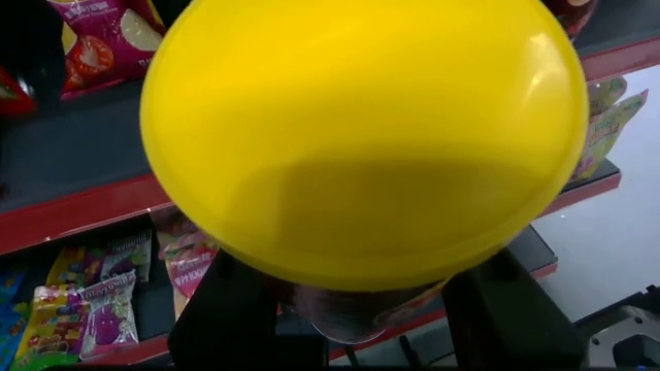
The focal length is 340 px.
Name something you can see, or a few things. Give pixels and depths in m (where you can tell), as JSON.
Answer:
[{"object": "shelf", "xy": [72, 155], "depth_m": 0.360}, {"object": "yellow-lidded can", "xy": [361, 134]}]

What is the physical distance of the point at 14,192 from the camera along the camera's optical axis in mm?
332

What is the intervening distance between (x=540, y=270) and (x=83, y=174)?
1.260 meters

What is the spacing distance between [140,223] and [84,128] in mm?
448

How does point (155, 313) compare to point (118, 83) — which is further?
point (155, 313)

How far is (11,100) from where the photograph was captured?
413mm

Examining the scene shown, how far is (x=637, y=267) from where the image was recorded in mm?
1236

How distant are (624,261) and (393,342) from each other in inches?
37.49

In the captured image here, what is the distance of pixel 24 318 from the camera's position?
67.7 centimetres

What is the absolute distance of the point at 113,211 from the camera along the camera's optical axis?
1.110ft

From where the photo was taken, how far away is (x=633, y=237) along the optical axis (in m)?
1.304

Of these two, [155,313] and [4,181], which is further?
[155,313]

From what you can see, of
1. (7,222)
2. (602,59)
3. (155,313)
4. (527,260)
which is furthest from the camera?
(527,260)

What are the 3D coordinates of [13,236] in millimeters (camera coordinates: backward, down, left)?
(-327, 43, 310)

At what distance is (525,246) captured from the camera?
115.5 centimetres

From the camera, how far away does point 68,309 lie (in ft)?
2.187

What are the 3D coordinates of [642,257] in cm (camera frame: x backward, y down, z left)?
(-125.8, 24.1, -117.0)

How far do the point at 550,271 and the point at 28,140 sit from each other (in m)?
1.371
